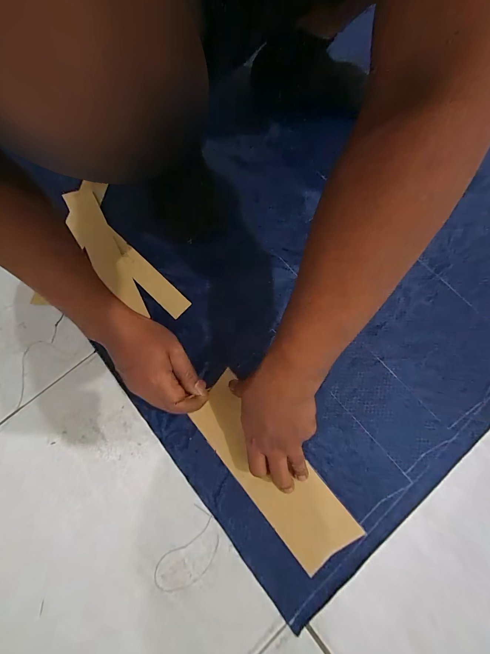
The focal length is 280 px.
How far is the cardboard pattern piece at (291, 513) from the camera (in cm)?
35.1
